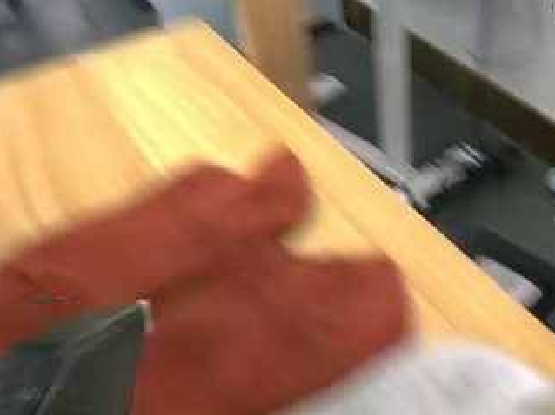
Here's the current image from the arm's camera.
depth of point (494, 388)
26.2 centimetres
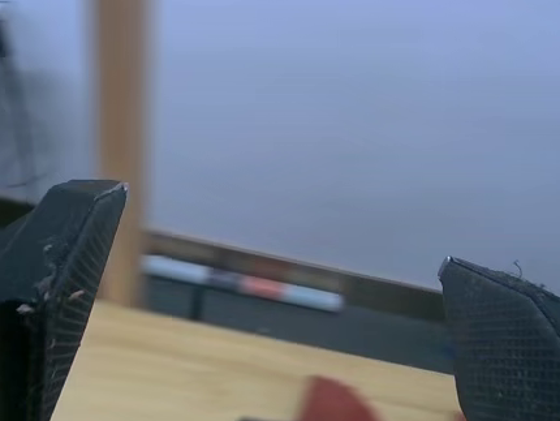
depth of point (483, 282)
9.2 centimetres
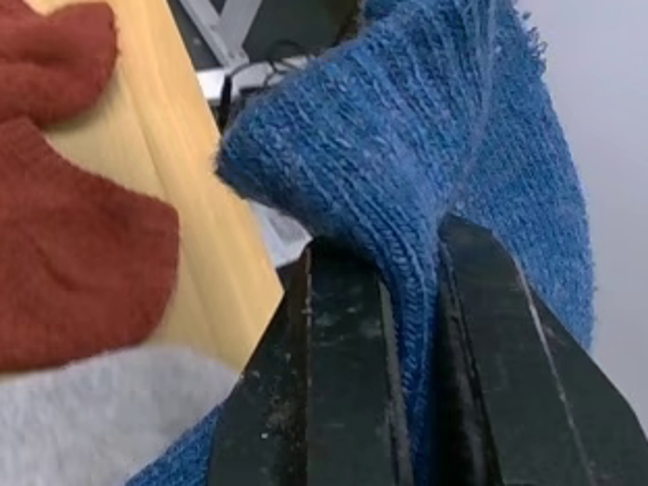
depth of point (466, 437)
6.7 centimetres
